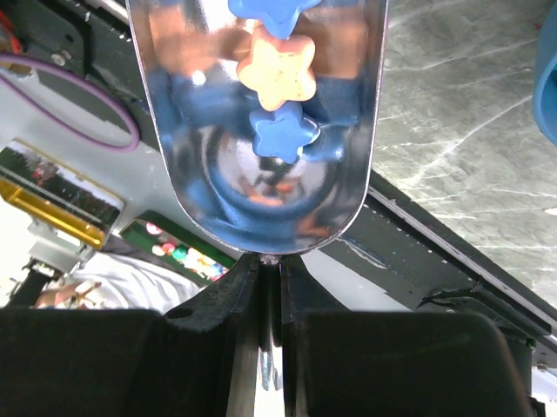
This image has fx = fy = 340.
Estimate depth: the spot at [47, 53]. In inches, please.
10.6 in.
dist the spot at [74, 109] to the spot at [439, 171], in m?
0.341 m.
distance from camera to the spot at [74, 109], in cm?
33.8 cm.
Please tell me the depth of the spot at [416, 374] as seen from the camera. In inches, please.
1.2 in.
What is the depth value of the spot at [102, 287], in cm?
80.4 cm.
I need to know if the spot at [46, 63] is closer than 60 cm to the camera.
Yes.
